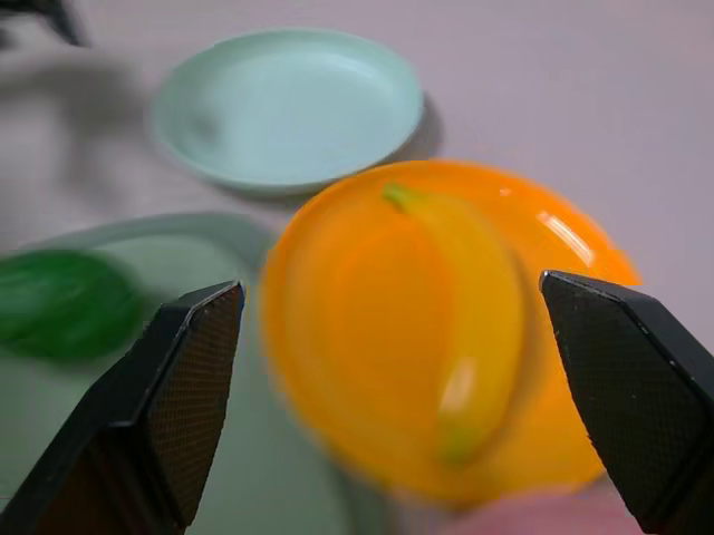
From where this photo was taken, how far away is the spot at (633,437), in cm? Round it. 7
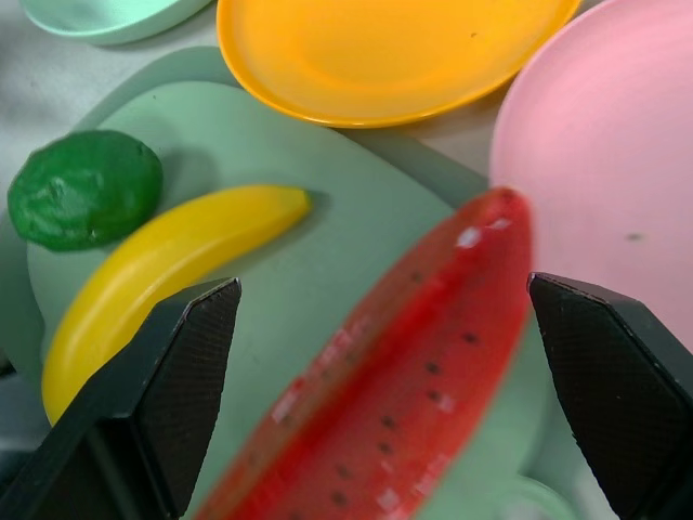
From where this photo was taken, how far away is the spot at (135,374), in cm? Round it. 6
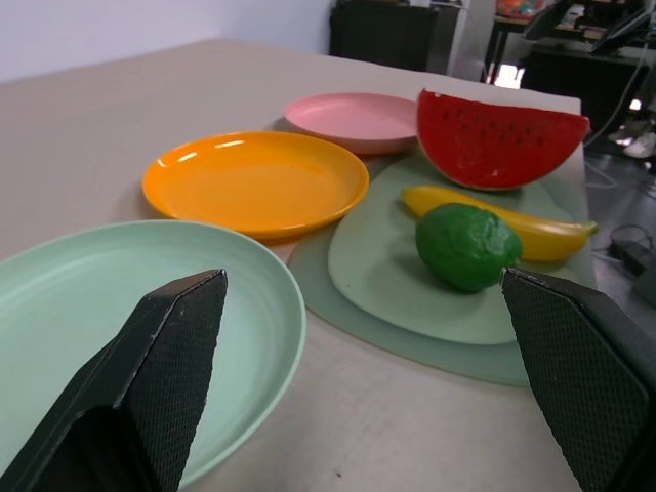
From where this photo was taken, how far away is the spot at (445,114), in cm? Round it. 38
